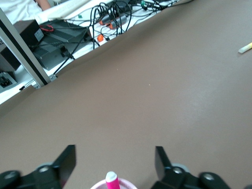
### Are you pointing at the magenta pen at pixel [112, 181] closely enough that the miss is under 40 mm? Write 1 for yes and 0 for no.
0

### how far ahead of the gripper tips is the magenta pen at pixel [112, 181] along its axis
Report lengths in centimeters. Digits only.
4.2

